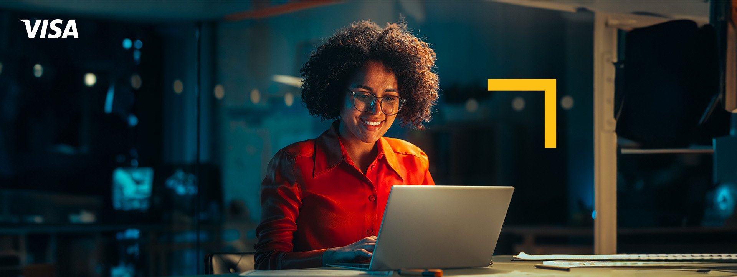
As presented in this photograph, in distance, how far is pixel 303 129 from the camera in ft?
10.1

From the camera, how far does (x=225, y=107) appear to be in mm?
3281

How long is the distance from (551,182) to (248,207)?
1569 mm

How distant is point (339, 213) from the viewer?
236 centimetres

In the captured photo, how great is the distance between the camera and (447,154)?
3225 millimetres

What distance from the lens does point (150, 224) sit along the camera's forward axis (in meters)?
3.30

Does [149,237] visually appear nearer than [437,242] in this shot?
No

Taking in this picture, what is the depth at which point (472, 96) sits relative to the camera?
10.5 feet

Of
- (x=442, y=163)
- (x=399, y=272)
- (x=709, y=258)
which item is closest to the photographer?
(x=399, y=272)

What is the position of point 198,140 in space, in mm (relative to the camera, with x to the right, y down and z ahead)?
(-891, 11, 3295)

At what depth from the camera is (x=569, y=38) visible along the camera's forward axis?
3.29m

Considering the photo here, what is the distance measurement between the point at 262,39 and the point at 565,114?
1.62 meters

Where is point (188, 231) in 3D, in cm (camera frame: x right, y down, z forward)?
(-94, 48, 328)

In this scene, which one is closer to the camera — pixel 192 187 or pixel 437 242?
pixel 437 242

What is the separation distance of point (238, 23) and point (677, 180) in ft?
8.06

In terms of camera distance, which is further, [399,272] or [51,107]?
[51,107]

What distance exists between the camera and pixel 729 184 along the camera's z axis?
3352 millimetres

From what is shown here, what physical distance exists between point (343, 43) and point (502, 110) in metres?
1.05

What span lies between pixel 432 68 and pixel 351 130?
749 mm

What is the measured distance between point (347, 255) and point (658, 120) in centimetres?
215

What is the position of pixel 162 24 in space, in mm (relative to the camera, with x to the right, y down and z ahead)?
(-1083, -599, 3311)

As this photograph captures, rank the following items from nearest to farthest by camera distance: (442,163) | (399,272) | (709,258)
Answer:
(399,272), (709,258), (442,163)

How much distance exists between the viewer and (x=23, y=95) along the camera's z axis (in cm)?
324
